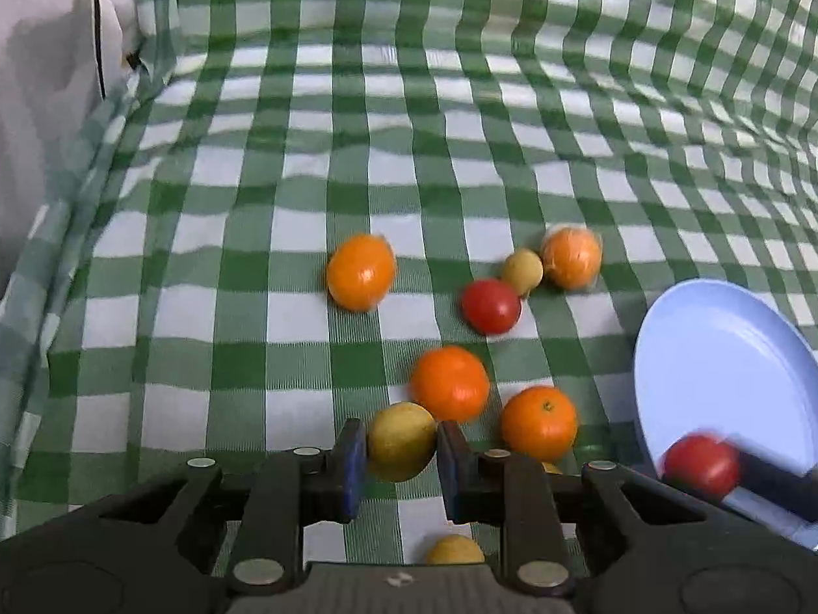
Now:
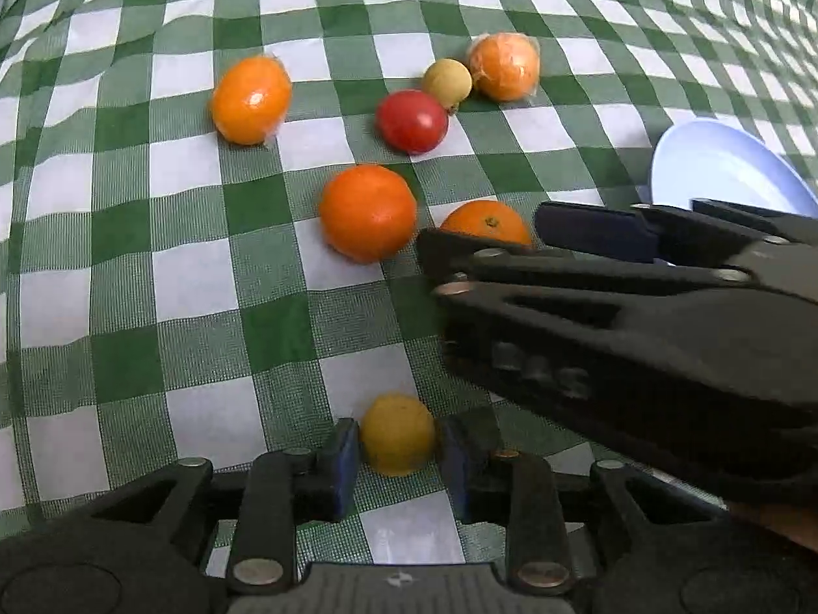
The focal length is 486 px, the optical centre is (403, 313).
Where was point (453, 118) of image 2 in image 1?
[524, 302]
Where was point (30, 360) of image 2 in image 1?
[147, 457]
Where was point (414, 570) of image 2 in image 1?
on the gripper
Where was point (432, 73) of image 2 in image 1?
[510, 263]
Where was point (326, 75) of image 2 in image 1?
[421, 252]
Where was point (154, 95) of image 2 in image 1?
[274, 247]
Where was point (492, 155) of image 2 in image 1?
[553, 340]
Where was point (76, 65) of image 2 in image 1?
[201, 197]
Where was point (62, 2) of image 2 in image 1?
[185, 124]
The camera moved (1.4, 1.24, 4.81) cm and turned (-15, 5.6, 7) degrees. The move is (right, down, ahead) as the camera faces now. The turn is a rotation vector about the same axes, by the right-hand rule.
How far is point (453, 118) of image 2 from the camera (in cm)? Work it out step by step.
In image 1: (524, 302)
Lens distortion: too large to triangulate
Depth ≈ 24.1 cm
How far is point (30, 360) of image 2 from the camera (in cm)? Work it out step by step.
In image 1: (147, 457)
Lens distortion: too large to triangulate
Depth ≈ 14.8 cm
